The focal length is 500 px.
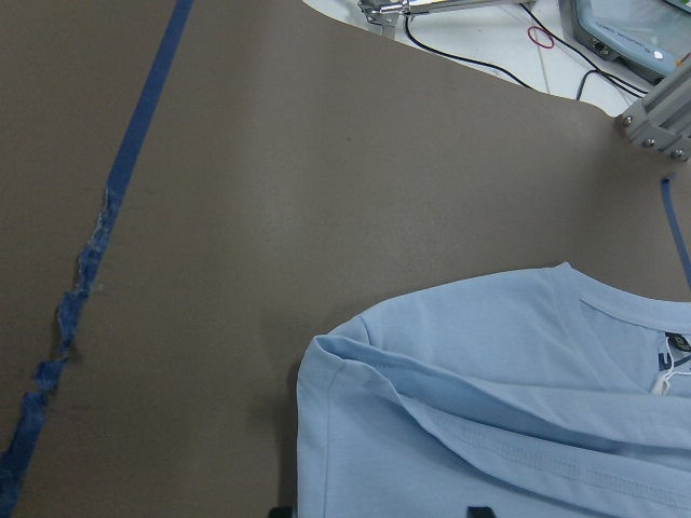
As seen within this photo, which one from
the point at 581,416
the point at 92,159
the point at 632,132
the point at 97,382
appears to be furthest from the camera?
the point at 632,132

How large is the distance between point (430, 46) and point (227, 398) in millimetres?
506

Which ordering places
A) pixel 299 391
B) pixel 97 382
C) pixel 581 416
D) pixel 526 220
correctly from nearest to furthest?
pixel 97 382, pixel 299 391, pixel 581 416, pixel 526 220

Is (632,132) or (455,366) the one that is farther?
(632,132)

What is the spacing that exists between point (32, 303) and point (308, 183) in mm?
153

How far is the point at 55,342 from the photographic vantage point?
0.694 ft

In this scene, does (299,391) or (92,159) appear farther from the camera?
(92,159)

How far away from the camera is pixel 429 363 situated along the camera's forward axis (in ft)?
0.88

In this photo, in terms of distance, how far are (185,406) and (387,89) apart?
0.839 feet

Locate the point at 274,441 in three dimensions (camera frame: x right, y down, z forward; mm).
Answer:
(-32, 80, 223)

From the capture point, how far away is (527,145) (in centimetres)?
38.6

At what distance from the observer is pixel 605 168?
405mm

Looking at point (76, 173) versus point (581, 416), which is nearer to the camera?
point (76, 173)

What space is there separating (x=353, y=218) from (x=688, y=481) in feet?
0.81

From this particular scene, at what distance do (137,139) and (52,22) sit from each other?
0.10 meters

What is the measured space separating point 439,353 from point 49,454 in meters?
0.18

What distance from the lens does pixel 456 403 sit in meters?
0.26

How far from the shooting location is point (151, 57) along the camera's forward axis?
0.30 meters

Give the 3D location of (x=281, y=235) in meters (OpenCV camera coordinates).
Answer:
(-0.035, -0.014, 0.274)

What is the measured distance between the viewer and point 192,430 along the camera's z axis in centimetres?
21.4

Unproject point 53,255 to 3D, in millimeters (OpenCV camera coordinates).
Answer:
(-133, -3, 228)

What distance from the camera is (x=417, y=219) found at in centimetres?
31.3

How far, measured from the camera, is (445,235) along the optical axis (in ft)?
1.03
